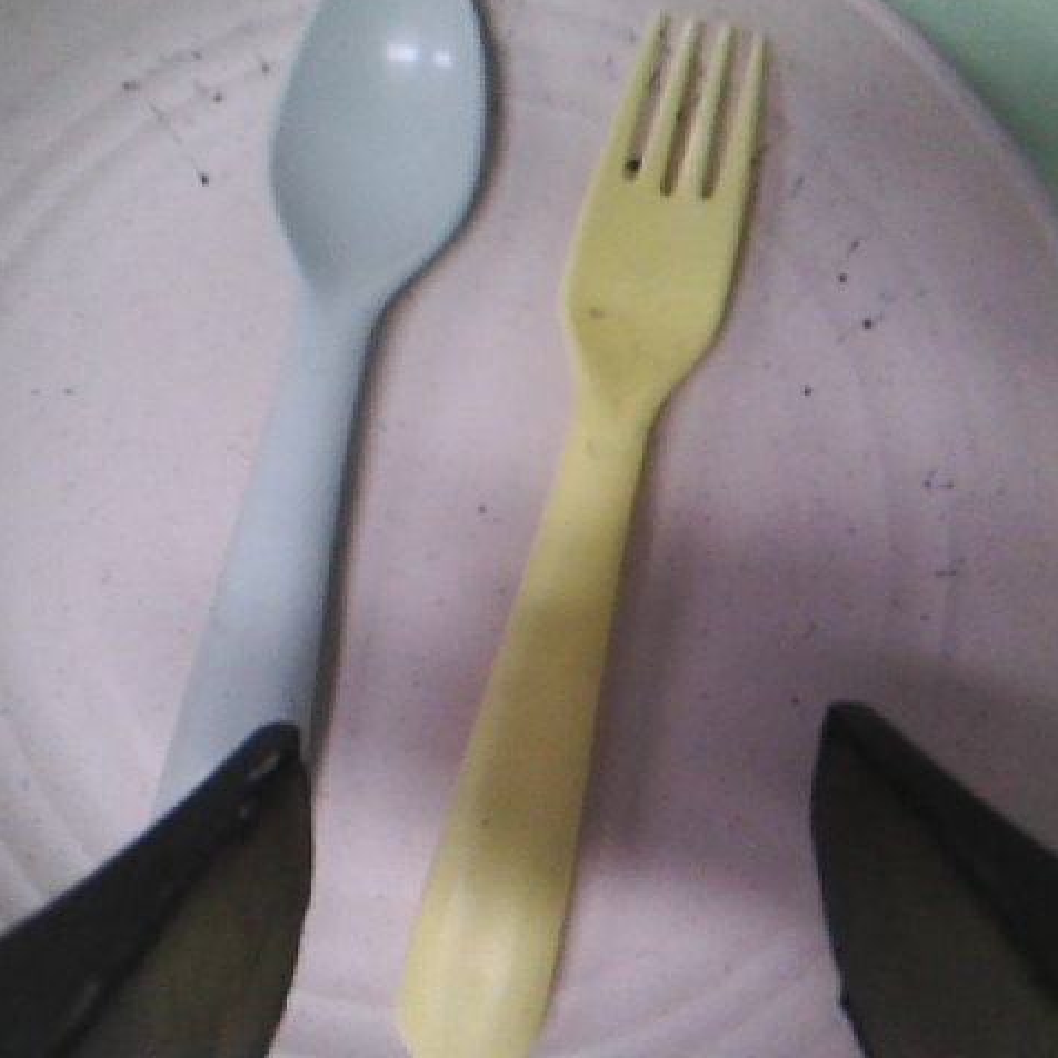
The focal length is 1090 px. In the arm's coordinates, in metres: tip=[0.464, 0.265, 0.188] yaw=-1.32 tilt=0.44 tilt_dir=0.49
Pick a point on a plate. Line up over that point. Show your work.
Plate: pixel (887, 512)
Spot straight below the gripper: (622, 727)
Gap right in the picture ≈ 0.041 m
Gap up in the picture ≈ 0.032 m
Picture right, in the arm's axes = (cos(yaw), sin(yaw)) = (cos(-1.32), sin(-1.32)) = (0.248, -0.969)
Picture up, in the arm's axes = (-sin(yaw), cos(yaw)) = (0.969, 0.248)
Move = gap right × picture right + gap up × picture up = 0.041 × (0.248, -0.969) + 0.032 × (0.969, 0.248) = (0.041, -0.032) m
Goal = tip + move = (0.464, 0.265) + (0.041, -0.032) = (0.505, 0.233) m
Distance to move = √(0.041² + (-0.032)²) = 0.052 m
Lined up before moving (within 0.02 m)? 0.052 ≥ 0.02, so no
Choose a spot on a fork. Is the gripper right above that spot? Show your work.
Fork: pixel (656, 245)
Spot straight below the gripper: (622, 727)
Gap right in the picture ≈ 0.008 m
Gap up in the picture ≈ 0.074 m
Picture right, in the arm's axes = (cos(yaw), sin(yaw)) = (cos(-1.32), sin(-1.32)) = (0.248, -0.969)
Picture up, in the arm's axes = (-sin(yaw), cos(yaw)) = (0.969, 0.248)
Move = gap right × picture right + gap up × picture up = 0.008 × (0.248, -0.969) + 0.074 × (0.969, 0.248) = (0.074, 0.011) m
Goal = tip + move = (0.464, 0.265) + (0.074, 0.011) = (0.538, 0.276) m
Distance to move = √(0.074² + 0.011²) = 0.075 m
Lined up (within 0.02 m)? 0.075 ≥ 0.02, so no
